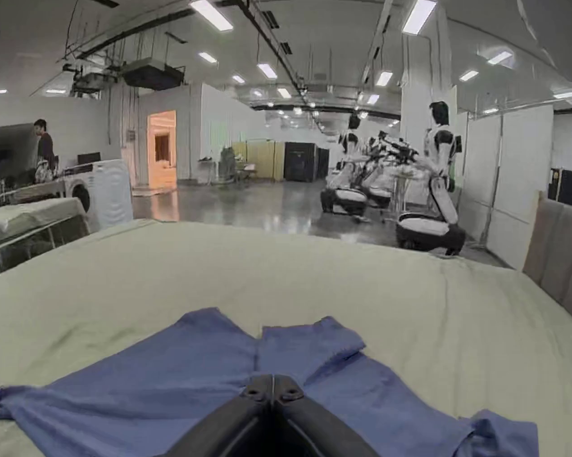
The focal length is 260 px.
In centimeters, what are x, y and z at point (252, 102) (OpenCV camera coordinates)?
(-101.0, -404.4, 754.5)

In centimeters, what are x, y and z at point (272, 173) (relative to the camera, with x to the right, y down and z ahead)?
(-40.8, -169.3, 773.3)

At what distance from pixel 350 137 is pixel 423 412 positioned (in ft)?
12.165

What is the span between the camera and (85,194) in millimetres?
2167

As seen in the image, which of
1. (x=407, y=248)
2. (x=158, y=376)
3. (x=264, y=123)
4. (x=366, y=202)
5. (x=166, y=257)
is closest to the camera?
(x=158, y=376)

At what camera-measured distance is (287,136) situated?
767.0cm

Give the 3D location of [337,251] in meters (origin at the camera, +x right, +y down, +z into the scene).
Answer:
(0.185, 0.079, 0.903)

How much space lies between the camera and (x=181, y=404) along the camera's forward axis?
0.827 ft

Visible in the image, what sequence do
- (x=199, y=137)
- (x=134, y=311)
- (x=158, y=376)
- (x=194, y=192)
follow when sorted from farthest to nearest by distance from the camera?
(x=199, y=137) → (x=194, y=192) → (x=134, y=311) → (x=158, y=376)

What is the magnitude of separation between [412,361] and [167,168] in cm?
822.5

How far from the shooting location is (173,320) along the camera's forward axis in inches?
17.13

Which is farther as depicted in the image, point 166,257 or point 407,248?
point 407,248

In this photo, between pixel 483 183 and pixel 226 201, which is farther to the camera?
pixel 226 201

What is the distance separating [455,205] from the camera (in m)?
3.604

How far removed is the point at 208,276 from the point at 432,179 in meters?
2.338

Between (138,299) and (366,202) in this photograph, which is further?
(366,202)

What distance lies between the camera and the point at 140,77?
5.361 metres

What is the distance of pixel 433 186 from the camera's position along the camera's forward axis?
222.2 centimetres

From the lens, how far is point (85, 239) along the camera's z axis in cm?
91.4

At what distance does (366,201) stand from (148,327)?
11.985 ft

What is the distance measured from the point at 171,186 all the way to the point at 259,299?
23.621ft

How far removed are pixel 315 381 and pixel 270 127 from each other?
26.645 ft

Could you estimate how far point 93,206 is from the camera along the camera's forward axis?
2196mm
